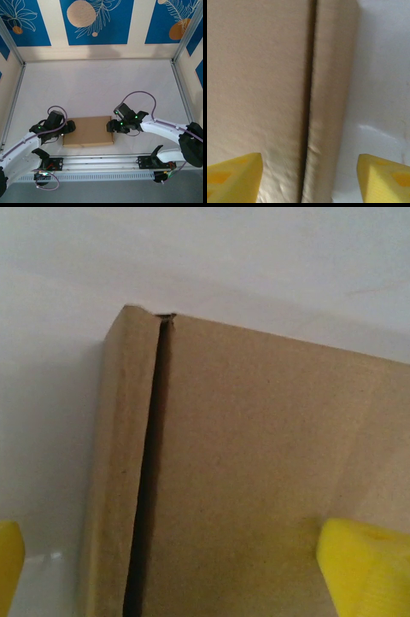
Relative to the gripper, where exactly is the box near x=268, y=472: left/right, above/below, ahead/behind? No need to be exact. Spell it out.
three centimetres right, two centimetres up, one centimetre forward

